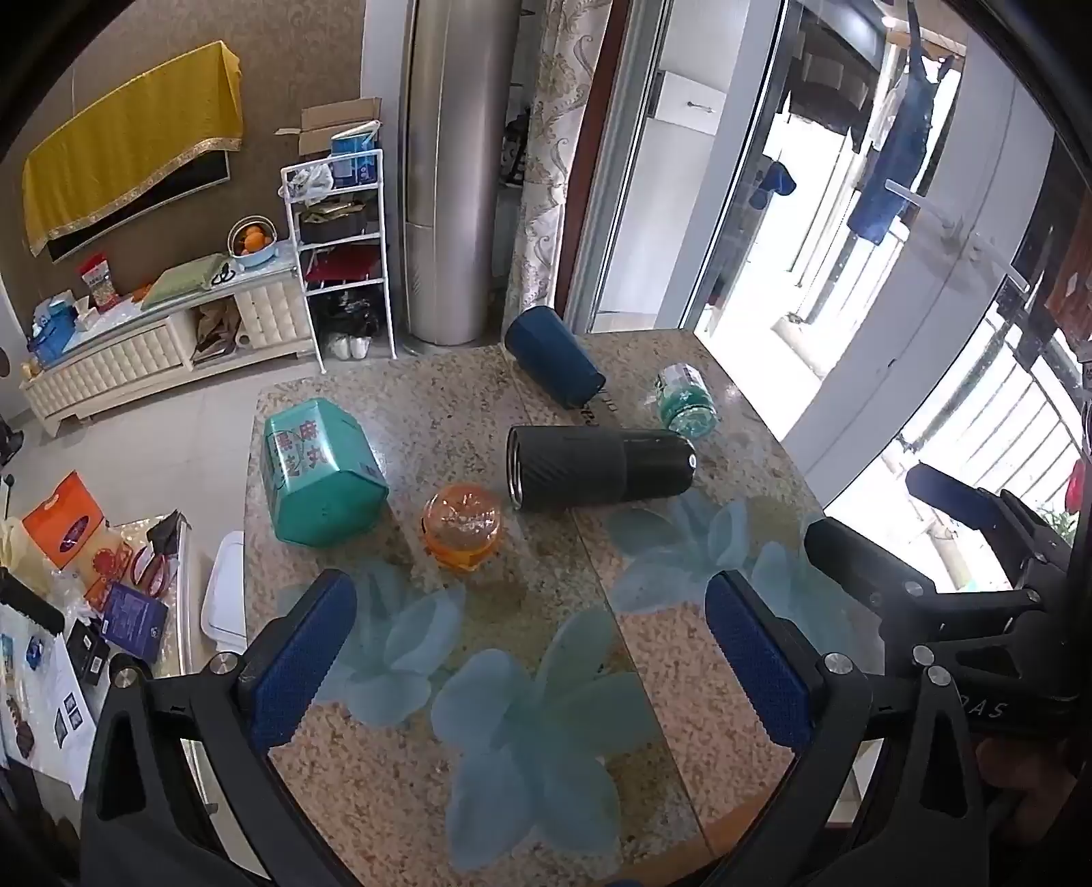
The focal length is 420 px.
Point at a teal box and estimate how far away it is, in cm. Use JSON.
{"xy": [324, 482], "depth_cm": 28.7}
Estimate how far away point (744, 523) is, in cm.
42.4
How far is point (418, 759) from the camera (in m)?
0.251
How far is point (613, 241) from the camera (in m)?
1.420
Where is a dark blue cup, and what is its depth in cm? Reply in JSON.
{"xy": [540, 343], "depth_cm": 47.0}
